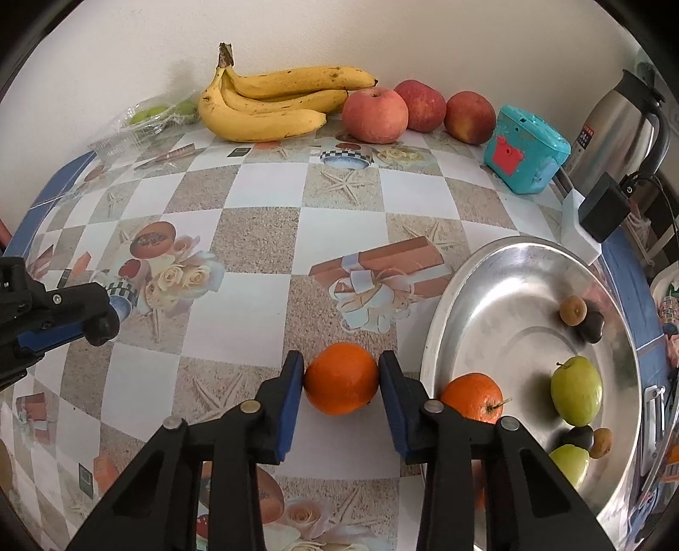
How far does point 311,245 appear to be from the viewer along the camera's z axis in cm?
18.0

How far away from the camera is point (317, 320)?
6.05 inches

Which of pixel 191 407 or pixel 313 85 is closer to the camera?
pixel 191 407

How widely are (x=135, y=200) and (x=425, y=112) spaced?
347mm

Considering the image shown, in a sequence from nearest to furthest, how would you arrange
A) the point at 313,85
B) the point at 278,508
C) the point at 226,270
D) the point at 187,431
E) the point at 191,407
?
the point at 187,431
the point at 278,508
the point at 191,407
the point at 226,270
the point at 313,85

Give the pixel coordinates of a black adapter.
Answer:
[605, 207]

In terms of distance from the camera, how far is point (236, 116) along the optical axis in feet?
0.75

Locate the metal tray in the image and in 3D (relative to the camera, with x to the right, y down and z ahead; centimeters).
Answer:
(501, 271), at (11.3, -1.4, 15.5)

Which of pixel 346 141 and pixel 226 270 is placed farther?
pixel 346 141

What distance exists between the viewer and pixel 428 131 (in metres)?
0.28

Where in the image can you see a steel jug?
(615, 122)

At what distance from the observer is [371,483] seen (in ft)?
0.36

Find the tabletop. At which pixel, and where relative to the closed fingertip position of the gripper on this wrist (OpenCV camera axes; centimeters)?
(263,237), offset (-5.5, -7.6, 5.3)

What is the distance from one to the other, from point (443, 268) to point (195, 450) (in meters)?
0.18

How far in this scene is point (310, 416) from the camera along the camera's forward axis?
0.417 feet

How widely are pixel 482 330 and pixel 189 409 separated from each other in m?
0.19

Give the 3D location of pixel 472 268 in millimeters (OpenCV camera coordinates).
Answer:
(78, -14, 137)

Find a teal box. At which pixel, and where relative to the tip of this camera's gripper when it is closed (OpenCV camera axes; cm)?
(524, 148), offset (19.3, -18.6, 5.9)

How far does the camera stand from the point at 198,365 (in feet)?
0.45

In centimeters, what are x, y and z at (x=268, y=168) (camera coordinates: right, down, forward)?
(-6.6, -11.6, 21.9)

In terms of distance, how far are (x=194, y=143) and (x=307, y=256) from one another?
0.26m

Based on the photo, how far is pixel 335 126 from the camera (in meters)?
0.28
